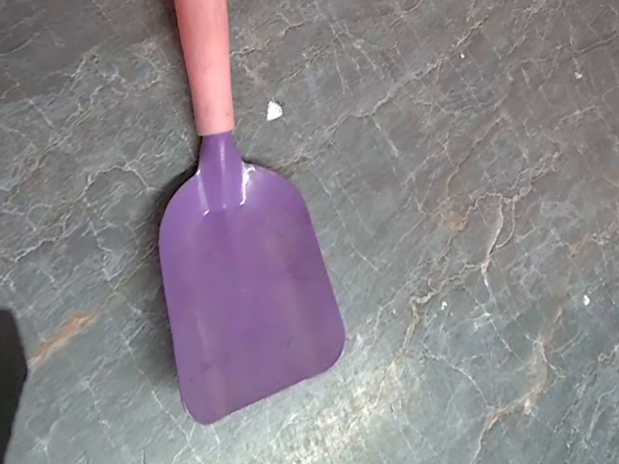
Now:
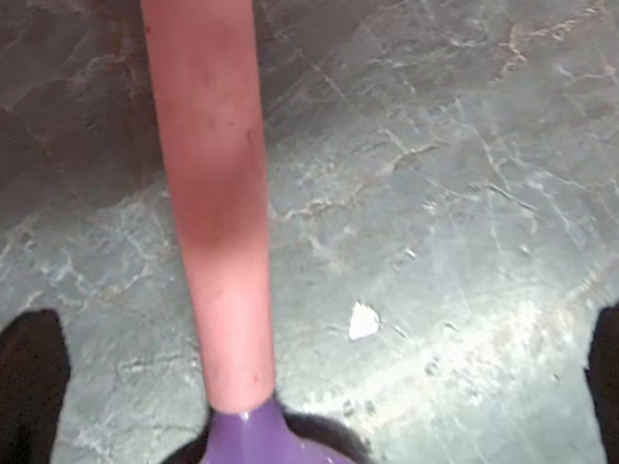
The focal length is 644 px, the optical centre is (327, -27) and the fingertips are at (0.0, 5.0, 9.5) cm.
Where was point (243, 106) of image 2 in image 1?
out of view
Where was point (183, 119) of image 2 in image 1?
out of view
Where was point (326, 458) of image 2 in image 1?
[263, 172]
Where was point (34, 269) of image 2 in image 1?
[98, 74]
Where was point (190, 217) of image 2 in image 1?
[190, 29]
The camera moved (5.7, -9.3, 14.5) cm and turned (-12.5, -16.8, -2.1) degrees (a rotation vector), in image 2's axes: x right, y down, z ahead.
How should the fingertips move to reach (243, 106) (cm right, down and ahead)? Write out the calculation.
Match in image 1: out of view, so can't triangulate
Depth by eye ≈ 14.4 cm
Right of the camera ≈ -1.9 cm
Down from the camera ≈ 2.8 cm
From the fingertips = (right, down, depth) − fingertips = (-1.9, 2.8, 14.4) − (0.0, 5.0, 9.5) = (-1.9, -2.2, 4.9) cm
Would the fingertips close on that exact spot? no
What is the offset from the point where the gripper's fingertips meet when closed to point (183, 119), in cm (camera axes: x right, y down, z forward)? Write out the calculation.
Match in image 1: out of view, so can't triangulate
Depth by eye ≈ 14.1 cm
Right of the camera ≈ -3.2 cm
Down from the camera ≈ 3.0 cm
From the fingertips = (right, down, depth) − fingertips = (-3.2, 3.0, 14.1) − (0.0, 5.0, 9.5) = (-3.2, -2.0, 4.6) cm
Would the fingertips close on that exact spot? no
